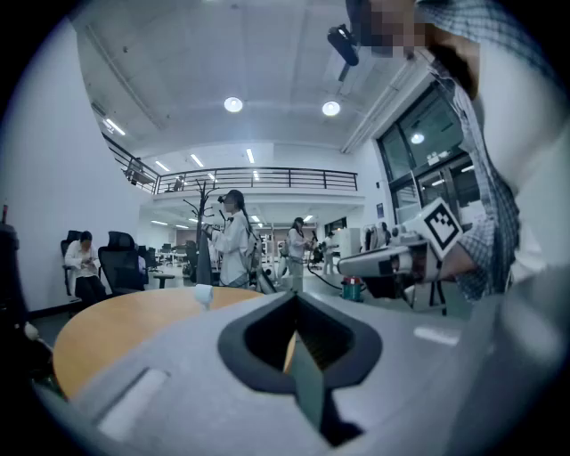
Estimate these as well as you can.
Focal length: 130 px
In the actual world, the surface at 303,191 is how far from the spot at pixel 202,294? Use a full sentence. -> Between the surface at 303,191 and the spot at pixel 202,294, the distance is 3.64 m.
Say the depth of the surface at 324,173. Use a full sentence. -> The depth of the surface at 324,173 is 4.16 m.
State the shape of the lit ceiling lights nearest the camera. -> round
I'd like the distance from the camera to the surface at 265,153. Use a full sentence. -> The depth of the surface at 265,153 is 5.00 m.
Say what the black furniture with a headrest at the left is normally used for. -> sitting on
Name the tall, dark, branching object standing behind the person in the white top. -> a coat rack
